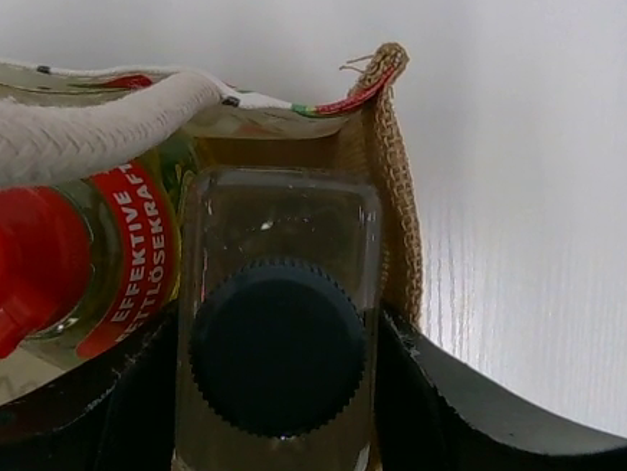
**Which is closer to where the photo was taken from, the spot at pixel <435, 258> or the spot at pixel <318, 316>?**
spot at pixel <318, 316>

**Estimate how far from the lens the spot at pixel <541, 293> is. Measure in cm. Just the number.**
29.6

**Looking at this photo, what's the depth of the spot at pixel <583, 22>? Measure in cm. Just the number.**
29.3

**The spot at pixel <5, 55> — depth? Measure in cm. Just the number.**
27.7

**How far from the camera would you say the spot at pixel <148, 46> is? Measure in cm. Just the number.**
28.1

**How far does the camera sit from the spot at pixel <561, 376>? Measure in cm. Just the number.**
29.9

